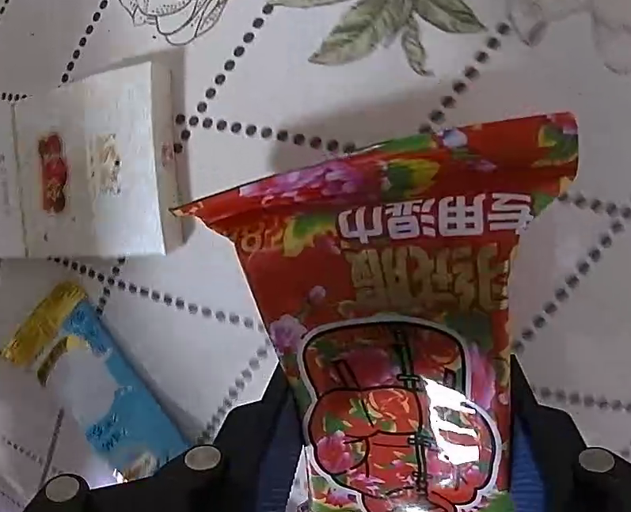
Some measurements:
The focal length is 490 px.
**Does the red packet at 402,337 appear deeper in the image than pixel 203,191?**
No

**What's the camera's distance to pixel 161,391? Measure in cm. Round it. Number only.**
16

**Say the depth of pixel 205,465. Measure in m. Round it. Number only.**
0.08

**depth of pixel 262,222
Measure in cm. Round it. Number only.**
9

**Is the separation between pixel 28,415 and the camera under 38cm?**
Yes

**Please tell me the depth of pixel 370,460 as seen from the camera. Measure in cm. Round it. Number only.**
9

